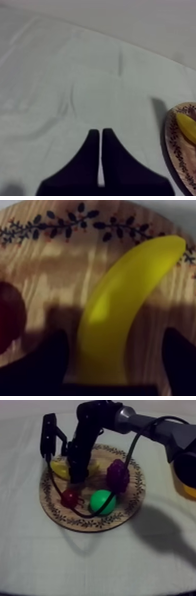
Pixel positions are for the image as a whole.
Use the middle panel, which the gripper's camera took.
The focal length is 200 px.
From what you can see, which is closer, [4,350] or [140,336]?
[4,350]

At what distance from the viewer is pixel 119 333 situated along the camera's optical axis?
0.118 meters

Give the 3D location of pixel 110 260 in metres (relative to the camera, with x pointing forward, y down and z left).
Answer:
(0.137, -0.026, -0.008)

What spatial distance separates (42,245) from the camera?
137mm

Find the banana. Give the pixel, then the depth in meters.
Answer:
(120,304), 0.116 meters

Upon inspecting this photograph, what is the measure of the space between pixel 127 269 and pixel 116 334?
0.126 ft

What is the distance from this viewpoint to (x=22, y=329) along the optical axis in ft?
0.484

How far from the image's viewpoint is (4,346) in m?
0.121

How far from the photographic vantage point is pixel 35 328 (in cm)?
14.7

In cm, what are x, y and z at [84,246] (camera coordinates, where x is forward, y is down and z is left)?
(13.6, -3.5, 1.0)

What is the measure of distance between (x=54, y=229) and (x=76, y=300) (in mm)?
53

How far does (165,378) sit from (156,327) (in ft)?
0.144

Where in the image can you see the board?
(99, 226)

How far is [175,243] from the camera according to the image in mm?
117

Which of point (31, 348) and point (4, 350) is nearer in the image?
point (4, 350)

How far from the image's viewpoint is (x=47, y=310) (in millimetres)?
145

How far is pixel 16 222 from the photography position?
5.28 inches
